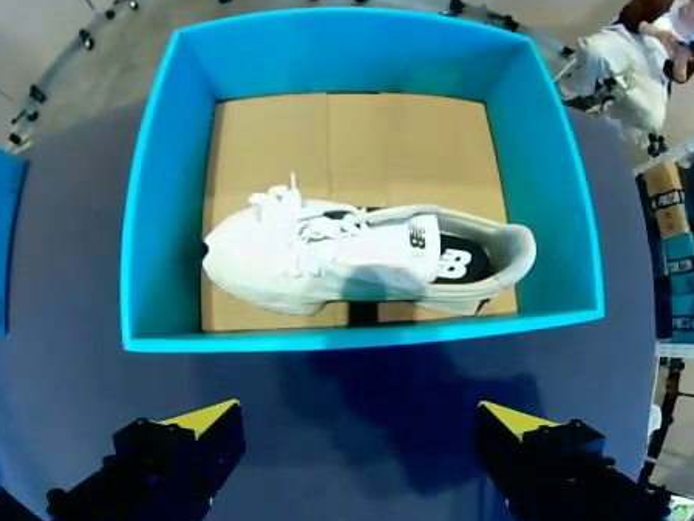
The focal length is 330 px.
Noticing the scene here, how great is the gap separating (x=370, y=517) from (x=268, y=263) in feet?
1.013

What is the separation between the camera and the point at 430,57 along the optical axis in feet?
1.008

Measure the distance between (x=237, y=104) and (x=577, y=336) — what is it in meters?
0.530

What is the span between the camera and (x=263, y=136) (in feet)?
1.173

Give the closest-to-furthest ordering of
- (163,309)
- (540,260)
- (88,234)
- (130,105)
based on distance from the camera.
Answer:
1. (163,309)
2. (540,260)
3. (88,234)
4. (130,105)

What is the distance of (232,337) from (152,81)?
1699 millimetres

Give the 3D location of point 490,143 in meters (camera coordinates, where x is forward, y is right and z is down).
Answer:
(0.374, 0.183, -0.156)

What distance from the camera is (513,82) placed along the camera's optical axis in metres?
0.303

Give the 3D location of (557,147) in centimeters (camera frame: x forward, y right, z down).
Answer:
(25.2, 19.8, -11.3)

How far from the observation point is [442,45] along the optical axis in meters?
0.285

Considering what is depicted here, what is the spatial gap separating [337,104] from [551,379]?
43.4 centimetres

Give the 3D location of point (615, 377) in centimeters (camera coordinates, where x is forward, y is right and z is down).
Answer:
(33.3, 39.5, 16.3)

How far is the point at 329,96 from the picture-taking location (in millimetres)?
372

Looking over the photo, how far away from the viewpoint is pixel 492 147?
373 mm

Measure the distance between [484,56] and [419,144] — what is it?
138mm

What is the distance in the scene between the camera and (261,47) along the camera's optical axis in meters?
0.281

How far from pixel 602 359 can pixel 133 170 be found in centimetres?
57.5

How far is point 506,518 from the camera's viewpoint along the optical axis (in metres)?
0.292

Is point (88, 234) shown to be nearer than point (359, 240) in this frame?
No

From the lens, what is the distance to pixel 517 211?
0.337 meters

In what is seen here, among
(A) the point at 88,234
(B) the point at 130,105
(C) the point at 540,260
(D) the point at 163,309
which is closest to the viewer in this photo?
(D) the point at 163,309

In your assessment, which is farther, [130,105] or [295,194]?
[130,105]
